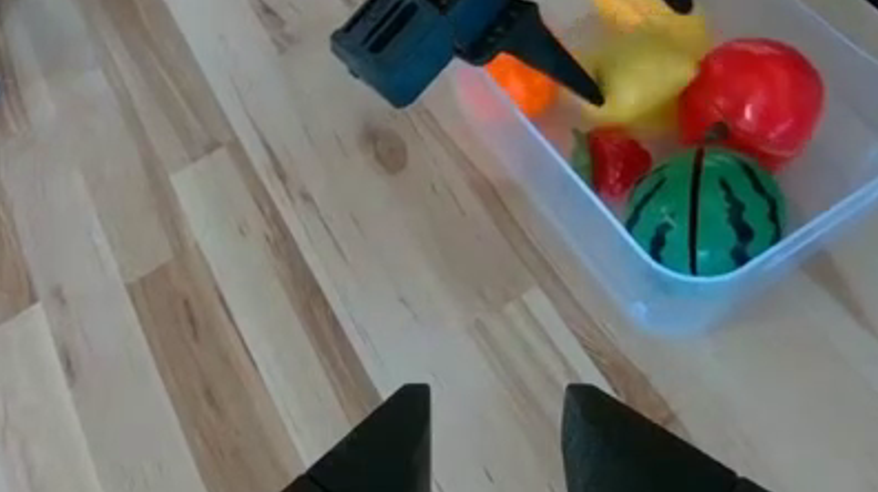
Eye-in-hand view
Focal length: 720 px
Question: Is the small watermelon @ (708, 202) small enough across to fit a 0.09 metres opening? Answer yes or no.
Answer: Yes.

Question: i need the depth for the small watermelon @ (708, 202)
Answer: Roughly 0.276 metres.

